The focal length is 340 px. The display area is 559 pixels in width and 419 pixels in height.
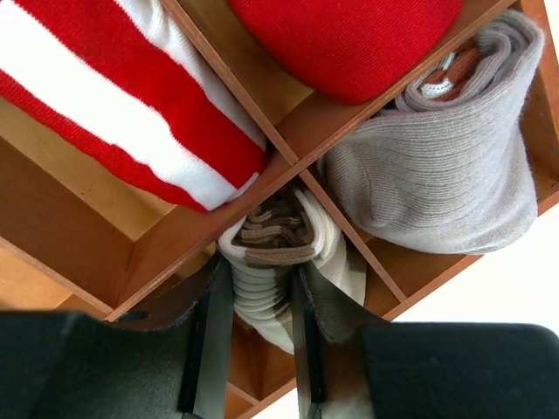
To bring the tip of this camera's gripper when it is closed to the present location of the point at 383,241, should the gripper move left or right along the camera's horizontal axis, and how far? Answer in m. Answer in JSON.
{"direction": "right", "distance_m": 0.060}

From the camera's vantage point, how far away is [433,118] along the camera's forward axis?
9.4 cm

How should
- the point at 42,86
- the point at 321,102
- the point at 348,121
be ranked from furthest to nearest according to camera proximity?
the point at 321,102 → the point at 348,121 → the point at 42,86

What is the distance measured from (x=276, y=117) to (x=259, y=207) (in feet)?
0.138

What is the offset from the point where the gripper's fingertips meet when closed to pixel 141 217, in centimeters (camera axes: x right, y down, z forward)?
(-5.6, -1.5, 0.6)

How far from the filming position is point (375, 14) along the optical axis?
3.80 inches

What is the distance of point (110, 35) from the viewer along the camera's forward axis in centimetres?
8.4

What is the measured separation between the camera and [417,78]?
0.106 metres

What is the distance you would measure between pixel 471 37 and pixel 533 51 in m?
0.020

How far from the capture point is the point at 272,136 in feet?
0.344

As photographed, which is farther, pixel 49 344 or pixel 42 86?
pixel 42 86

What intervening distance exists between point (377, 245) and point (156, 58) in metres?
0.131

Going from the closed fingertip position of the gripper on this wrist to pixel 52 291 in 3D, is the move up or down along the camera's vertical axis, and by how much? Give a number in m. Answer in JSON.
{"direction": "down", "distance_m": 0.020}

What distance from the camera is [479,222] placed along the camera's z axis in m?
0.124

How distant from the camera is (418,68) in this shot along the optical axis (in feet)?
0.343

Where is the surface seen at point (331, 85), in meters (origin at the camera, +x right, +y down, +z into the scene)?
(0.017, -0.041, 0.111)

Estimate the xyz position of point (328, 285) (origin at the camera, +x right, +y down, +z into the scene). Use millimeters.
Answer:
(15, 22, 102)

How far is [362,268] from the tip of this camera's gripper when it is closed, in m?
0.051

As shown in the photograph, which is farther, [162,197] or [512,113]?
[162,197]

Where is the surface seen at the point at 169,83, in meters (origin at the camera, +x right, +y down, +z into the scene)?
(-0.031, -0.036, 0.097)

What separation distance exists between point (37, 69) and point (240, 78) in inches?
2.85

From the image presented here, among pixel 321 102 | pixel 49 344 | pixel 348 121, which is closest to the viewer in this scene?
pixel 49 344

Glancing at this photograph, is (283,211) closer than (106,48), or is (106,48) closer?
(106,48)

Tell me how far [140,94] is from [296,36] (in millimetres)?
49

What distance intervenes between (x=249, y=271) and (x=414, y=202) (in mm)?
62

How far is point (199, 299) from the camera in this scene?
0.279ft

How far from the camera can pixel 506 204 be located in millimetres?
126
